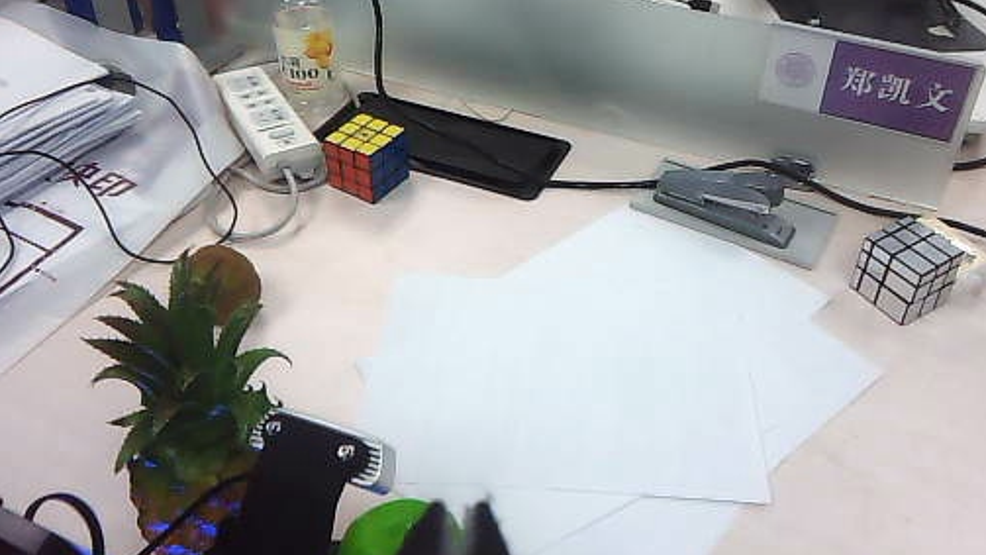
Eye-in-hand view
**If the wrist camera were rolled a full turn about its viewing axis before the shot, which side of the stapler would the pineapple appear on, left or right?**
left

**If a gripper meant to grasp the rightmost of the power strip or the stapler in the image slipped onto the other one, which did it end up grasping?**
the power strip

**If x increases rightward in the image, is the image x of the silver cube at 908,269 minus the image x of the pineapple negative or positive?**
positive

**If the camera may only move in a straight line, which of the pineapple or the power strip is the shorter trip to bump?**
the pineapple

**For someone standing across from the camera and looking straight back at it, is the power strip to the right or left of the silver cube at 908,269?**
right

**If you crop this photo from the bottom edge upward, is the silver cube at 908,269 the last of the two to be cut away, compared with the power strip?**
no

